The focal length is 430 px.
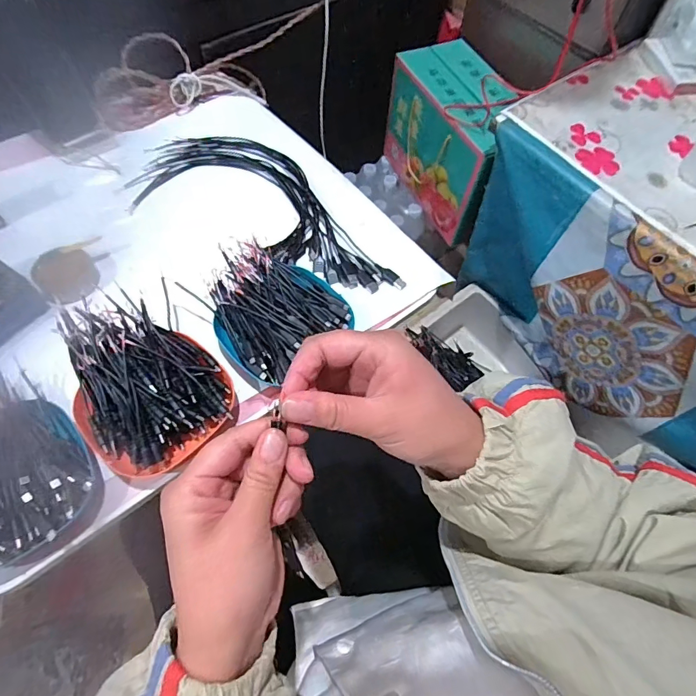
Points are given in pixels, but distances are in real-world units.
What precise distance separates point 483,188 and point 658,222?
0.966 ft

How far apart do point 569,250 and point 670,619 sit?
60.4cm

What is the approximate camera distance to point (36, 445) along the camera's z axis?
1.314 feet

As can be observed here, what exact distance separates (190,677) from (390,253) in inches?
18.87

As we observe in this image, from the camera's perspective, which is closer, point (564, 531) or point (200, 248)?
point (564, 531)

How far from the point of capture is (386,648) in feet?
0.934

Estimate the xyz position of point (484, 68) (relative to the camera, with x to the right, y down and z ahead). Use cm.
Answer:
(27.0, -55.4, 85.8)

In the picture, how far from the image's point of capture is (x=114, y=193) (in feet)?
1.949

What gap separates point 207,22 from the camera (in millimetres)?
694

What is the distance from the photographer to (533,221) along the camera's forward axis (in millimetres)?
730

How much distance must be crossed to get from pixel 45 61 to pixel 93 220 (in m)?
0.236

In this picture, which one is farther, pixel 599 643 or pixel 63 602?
pixel 63 602

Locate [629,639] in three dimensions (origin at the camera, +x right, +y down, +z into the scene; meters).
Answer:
(0.136, 0.141, 0.209)

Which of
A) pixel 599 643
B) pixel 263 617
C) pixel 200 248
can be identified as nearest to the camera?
pixel 599 643

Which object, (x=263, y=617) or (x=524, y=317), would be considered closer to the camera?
(x=263, y=617)

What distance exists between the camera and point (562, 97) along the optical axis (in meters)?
0.725

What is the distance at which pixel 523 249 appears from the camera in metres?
0.791

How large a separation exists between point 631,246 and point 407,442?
0.558 metres

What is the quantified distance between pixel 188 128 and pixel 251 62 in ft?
0.636

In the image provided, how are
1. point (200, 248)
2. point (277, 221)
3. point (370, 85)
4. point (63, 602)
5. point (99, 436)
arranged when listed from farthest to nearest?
1. point (370, 85)
2. point (63, 602)
3. point (277, 221)
4. point (200, 248)
5. point (99, 436)

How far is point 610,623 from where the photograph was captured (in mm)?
222

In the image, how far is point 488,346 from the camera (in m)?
1.037

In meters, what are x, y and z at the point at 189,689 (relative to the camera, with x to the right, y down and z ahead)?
(-0.078, 0.167, 0.212)
